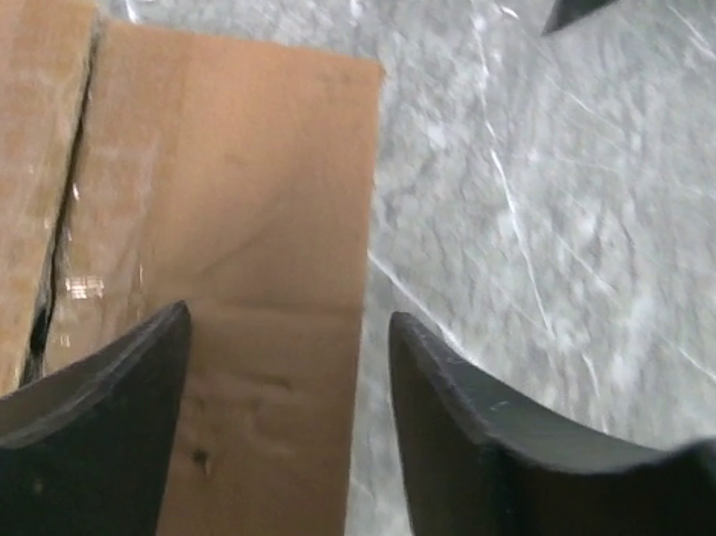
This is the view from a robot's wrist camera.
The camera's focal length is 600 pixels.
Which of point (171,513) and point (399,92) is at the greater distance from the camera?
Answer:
point (399,92)
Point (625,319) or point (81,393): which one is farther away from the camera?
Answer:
point (625,319)
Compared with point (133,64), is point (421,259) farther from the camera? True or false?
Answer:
true
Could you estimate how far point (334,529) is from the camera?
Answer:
5.6 inches
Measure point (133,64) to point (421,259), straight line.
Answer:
6.2 inches
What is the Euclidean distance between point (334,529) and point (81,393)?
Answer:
3.1 inches
